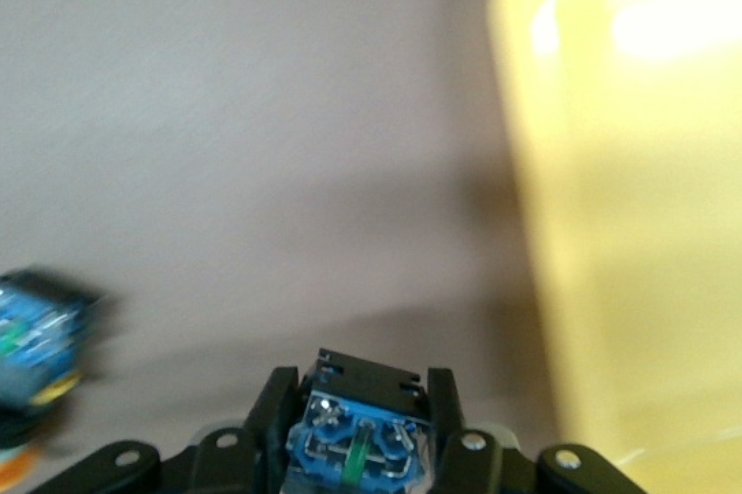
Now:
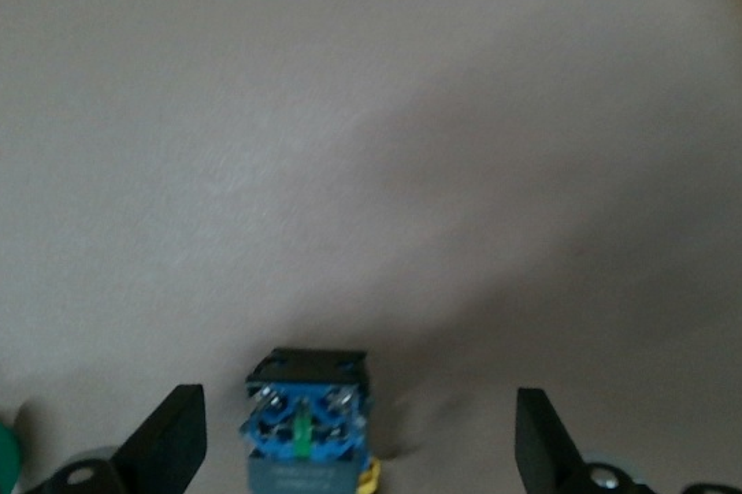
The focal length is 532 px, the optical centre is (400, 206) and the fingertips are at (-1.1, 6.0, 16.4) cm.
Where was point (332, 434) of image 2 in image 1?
[33, 347]
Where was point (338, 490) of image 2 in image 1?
[14, 393]
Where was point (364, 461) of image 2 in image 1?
[58, 376]
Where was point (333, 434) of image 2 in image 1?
[34, 347]
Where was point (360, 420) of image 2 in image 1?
[66, 343]
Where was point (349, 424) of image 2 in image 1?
[53, 343]
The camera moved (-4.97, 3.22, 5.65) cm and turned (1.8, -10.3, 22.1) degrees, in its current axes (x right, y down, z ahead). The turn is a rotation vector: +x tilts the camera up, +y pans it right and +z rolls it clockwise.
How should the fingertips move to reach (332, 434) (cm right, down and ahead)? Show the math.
Same point in image 1: (33, 347)
Lens distortion: small
With the camera's turn undone = (33, 347) rotated by (-1.8, 10.3, -22.1) degrees = (228, 453)
Shift in x = 228 − 332 = -104 px
Pixels from centre = 228 − 400 = -172 px
Depth = (focal length × move right − pixels from centre × move ahead) / shift = (532 × (-4.97) − (-172) × 5.65) / (-104) = (-2644.04 − (-971.8)) / (-104) = -1672.24 / (-104) = 16.1 cm
Right of the camera = (x − centre x) × depth / focal length = (332 − 400) × 16.1 / 532 = -2.1 cm
Down from the camera = (y − centre y) × depth / focal length = (434 − 206) × 16.1 / 532 = 6.9 cm
From the fingertips = (right, down, depth) − fingertips = (-2.1, 6.9, 16.1) − (-1.1, 6.0, 16.4) = (-1.0, 0.9, -0.3) cm
If I closed now, would that point be between the fingertips? yes
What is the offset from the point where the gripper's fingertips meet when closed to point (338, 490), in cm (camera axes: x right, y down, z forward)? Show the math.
Same point in image 1: (14, 393)
Lens distortion: small
With the camera's turn undone = (14, 393) rotated by (-1.8, 10.3, -22.1) degrees = (228, 498)
Shift in x = 228 − 338 = -110 px
Pixels from centre = 228 − 400 = -172 px
Depth = (focal length × move right − pixels from centre × move ahead) / shift = (532 × (-4.97) − (-172) × 5.65) / (-110) = (-2644.04 − (-971.8)) / (-110) = -1672.24 / (-110) = 15.2 cm
Right of the camera = (x − centre x) × depth / focal length = (338 − 400) × 15.2 / 532 = -1.8 cm
Down from the camera = (y − centre y) × depth / focal length = (490 − 206) × 15.2 / 532 = 8.1 cm
From the fingertips = (right, down, depth) − fingertips = (-1.8, 8.1, 15.2) − (-1.1, 6.0, 16.4) = (-0.7, 2.1, -1.2) cm
If I closed now, would that point be between the fingertips? no
